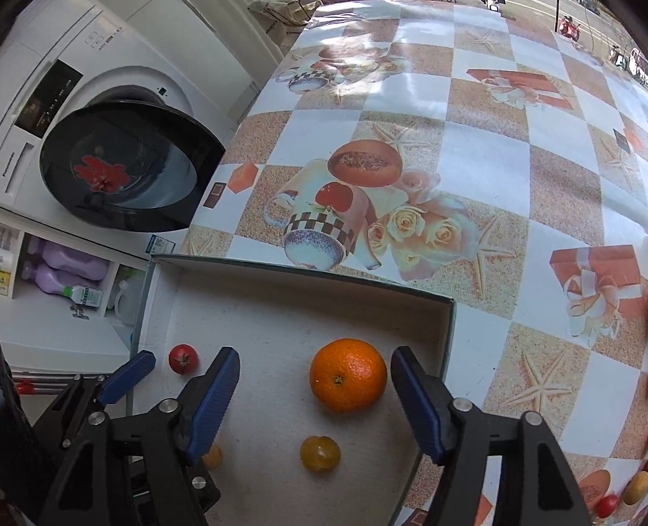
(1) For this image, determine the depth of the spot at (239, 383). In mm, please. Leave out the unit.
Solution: 159
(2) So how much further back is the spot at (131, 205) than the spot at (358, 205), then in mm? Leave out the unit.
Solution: 435
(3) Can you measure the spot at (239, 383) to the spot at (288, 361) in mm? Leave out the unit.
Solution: 41
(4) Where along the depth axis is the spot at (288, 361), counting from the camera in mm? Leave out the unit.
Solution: 153
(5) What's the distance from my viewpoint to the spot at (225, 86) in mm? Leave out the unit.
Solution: 883
